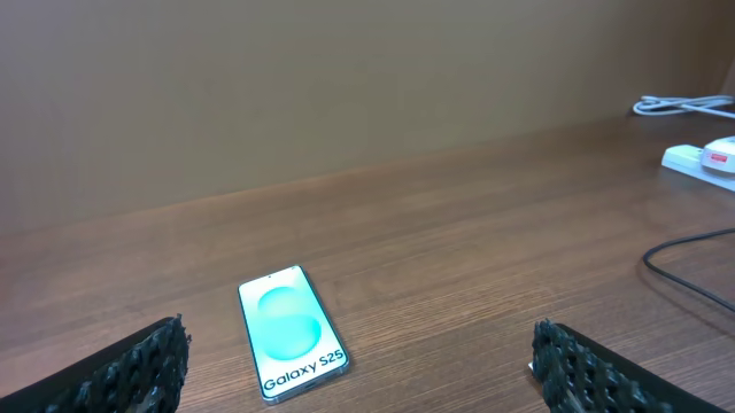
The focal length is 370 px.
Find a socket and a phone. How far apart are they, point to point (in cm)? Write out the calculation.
Socket: pixel (701, 160), depth: about 50.5 cm
Phone: pixel (291, 333), depth: about 32.0 cm
Difference in the image plane: about 55.0 cm
Depth difference = 50.5 - 32.0 = 18.5 cm
Straight-line distance = sqrt(difference in the image plane^2 + depth difference^2) = sqrt(55.0^2 + 18.5^2) = 58.0 cm
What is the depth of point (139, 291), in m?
0.402
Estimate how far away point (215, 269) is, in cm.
42.8
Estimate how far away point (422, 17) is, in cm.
57.3
